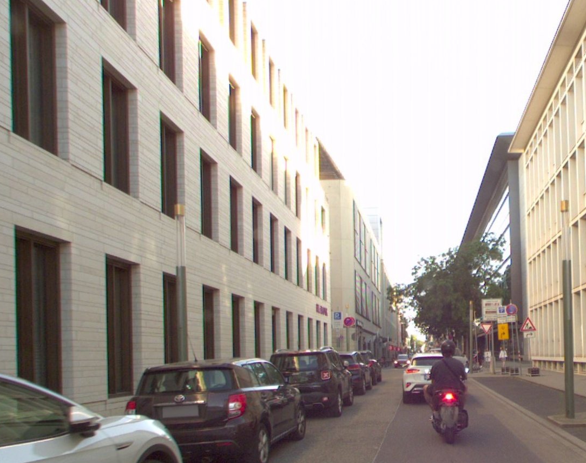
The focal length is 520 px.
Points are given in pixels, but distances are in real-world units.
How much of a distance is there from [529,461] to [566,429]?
2.66m

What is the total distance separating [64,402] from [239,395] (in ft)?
10.5

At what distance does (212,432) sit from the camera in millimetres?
6587

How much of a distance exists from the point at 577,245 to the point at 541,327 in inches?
336

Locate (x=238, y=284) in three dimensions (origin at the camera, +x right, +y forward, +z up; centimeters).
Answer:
(-179, 2004, -189)

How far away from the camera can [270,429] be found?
7438 mm

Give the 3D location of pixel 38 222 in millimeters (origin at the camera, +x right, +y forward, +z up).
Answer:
(-4152, 10747, 12)

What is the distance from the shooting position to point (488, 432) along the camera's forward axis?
876cm

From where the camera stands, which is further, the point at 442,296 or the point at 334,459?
the point at 442,296

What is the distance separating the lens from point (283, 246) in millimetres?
26419

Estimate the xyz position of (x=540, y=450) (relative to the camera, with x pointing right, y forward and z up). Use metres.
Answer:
(3.67, 6.91, -3.17)

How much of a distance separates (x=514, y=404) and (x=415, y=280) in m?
39.6

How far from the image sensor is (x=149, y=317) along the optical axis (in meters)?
13.8

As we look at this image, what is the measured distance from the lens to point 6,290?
9.76 metres

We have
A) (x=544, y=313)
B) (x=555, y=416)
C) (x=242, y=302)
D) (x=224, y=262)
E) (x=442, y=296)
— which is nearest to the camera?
(x=555, y=416)

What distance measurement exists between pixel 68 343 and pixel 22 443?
8.25 meters

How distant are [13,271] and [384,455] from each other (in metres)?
6.68

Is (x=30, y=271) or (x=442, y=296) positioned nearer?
(x=30, y=271)

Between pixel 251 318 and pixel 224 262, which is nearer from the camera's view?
pixel 224 262

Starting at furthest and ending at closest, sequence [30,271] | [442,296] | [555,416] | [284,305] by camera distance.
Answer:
1. [442,296]
2. [284,305]
3. [30,271]
4. [555,416]

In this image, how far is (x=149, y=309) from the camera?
1385 cm

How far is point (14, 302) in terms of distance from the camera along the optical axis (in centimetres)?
990

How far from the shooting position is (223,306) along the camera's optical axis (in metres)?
18.4
